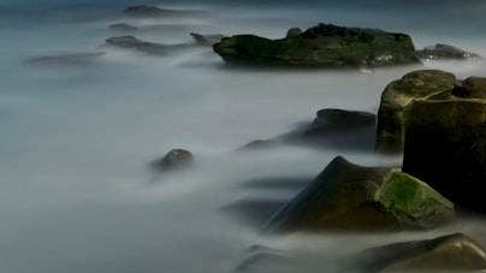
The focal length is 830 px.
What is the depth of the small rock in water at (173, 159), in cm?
735.2
